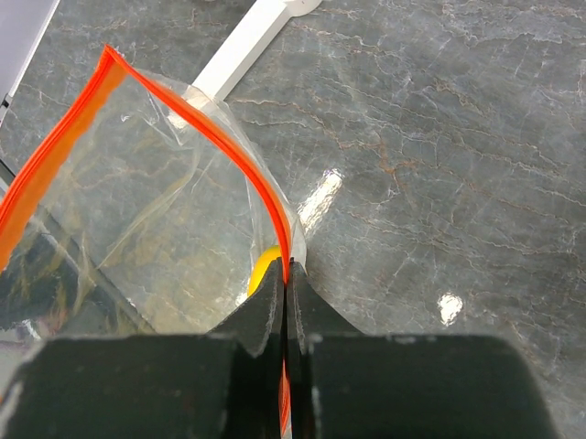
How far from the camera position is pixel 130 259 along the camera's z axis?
0.42 metres

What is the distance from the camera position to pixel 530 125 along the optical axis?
0.941ft

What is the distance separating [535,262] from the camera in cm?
28.6

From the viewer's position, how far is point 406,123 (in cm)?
31.9

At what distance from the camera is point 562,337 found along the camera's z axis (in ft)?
0.92

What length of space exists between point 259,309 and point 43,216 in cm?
49.5

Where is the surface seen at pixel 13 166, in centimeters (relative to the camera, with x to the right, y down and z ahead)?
(-38.7, -7.5, 49.3)

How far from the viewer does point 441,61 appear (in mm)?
309

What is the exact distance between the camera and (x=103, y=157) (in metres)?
0.44

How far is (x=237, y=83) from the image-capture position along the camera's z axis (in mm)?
375

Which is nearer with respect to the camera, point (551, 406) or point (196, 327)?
point (551, 406)

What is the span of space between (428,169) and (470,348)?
11.94 inches

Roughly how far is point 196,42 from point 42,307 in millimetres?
359

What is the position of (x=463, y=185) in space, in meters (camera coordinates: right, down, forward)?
(0.147, -0.030, 0.303)

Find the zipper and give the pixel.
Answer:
(64, 137)

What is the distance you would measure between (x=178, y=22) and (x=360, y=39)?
8.33 inches

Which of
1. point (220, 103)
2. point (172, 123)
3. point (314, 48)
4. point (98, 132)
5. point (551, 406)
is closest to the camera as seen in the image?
point (551, 406)

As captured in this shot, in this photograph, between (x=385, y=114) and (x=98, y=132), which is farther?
(x=98, y=132)
